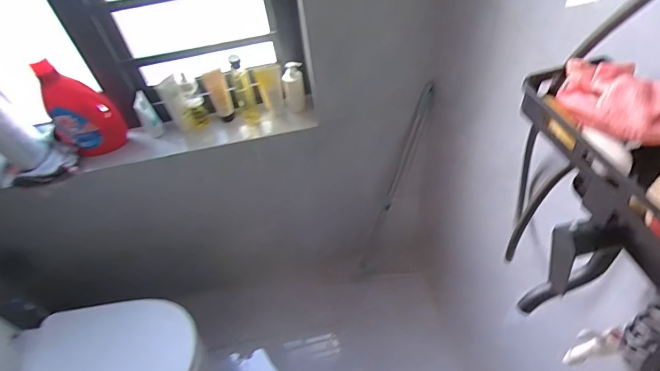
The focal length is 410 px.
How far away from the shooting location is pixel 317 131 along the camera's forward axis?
1.324m

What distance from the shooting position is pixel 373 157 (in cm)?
139.8

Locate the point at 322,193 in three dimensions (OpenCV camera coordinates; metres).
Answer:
(-0.027, 0.029, 1.515)

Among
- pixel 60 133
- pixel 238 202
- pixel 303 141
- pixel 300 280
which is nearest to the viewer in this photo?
pixel 60 133

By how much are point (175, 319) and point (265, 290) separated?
52.7 centimetres

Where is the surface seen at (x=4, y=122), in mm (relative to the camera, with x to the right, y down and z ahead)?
(-801, -156, 1002)

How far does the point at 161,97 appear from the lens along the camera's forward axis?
1.111 meters

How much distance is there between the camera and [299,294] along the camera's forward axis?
1686 millimetres

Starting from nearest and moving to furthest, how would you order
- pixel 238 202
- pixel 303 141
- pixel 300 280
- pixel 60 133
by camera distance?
pixel 60 133, pixel 303 141, pixel 238 202, pixel 300 280

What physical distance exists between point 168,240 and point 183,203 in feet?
0.715

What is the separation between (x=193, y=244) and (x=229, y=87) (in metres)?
0.723

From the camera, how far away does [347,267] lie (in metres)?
1.637

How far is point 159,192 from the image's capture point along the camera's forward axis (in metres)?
1.337

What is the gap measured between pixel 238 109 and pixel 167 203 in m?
0.453

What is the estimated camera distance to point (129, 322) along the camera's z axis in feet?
3.889

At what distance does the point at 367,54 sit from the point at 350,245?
0.756m

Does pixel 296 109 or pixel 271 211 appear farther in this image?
pixel 271 211

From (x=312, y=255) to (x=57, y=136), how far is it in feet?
3.125

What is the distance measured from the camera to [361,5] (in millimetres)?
1062

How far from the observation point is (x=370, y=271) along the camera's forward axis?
1668 mm

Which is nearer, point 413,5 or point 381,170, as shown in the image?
point 413,5

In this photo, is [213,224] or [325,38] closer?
[325,38]

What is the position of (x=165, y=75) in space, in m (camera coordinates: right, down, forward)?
(-0.458, -0.306, 1.133)
